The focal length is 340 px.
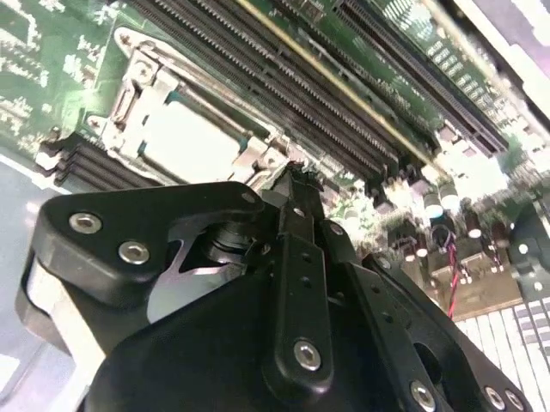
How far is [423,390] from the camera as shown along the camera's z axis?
0.06 meters

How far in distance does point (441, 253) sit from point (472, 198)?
0.04 metres

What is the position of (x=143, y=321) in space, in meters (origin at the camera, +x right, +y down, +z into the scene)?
(-0.026, 0.024, 0.069)

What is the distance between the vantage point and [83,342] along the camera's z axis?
0.211 ft

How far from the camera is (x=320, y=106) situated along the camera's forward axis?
0.482 ft

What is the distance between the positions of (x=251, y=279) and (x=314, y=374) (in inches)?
1.16

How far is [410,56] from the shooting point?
0.12 m

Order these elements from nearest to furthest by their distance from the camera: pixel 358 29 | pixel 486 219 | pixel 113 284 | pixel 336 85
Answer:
pixel 113 284
pixel 358 29
pixel 336 85
pixel 486 219

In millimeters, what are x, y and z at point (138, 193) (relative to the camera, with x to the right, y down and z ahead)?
(-34, -3, 87)

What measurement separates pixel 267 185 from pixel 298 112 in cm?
4.3

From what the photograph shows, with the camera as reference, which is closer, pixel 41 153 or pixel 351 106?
pixel 351 106

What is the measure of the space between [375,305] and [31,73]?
187 millimetres

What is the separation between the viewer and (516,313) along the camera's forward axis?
160 millimetres

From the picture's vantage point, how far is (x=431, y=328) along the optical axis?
0.09 metres

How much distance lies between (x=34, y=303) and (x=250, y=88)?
11.0cm

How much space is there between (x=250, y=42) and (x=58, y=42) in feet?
0.29

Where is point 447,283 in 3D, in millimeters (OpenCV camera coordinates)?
(99, 45, 194)

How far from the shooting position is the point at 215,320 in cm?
6.8

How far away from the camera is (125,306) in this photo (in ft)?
0.23

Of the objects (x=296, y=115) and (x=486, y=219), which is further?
(x=486, y=219)

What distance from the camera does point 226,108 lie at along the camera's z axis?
0.15 m

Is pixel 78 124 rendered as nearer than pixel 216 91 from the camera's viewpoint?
No

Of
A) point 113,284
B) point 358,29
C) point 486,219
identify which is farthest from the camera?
point 486,219
